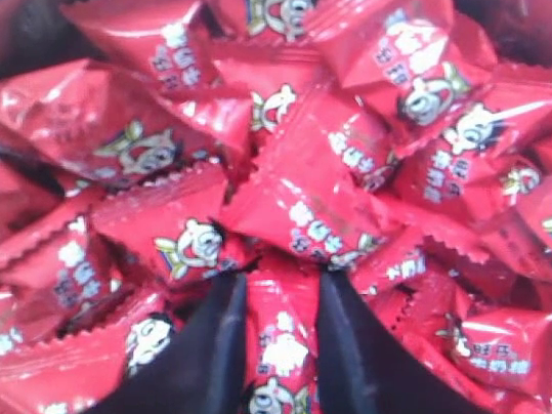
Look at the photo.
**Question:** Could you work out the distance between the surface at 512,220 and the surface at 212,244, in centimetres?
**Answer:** It comes to 6.4 centimetres.

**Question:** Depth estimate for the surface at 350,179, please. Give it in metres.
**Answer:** Roughly 0.111 metres.

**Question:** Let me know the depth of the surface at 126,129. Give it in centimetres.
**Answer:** Looks like 8.9 centimetres.

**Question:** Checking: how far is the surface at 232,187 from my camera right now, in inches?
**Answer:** Around 4.2 inches.

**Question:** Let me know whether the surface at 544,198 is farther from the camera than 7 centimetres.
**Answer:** Yes

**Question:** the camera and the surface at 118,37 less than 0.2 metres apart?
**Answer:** Yes

